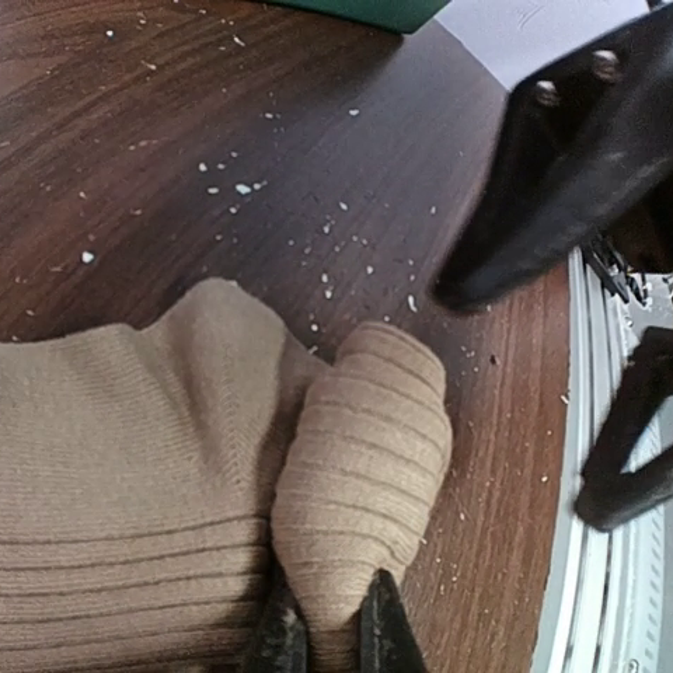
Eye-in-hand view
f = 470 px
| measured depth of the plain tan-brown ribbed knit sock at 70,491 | 3 in. |
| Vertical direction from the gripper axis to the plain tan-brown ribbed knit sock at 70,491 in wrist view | Up. |
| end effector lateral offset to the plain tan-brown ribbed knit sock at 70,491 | 2 in to the left. |
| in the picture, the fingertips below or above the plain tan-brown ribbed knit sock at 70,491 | Below. |
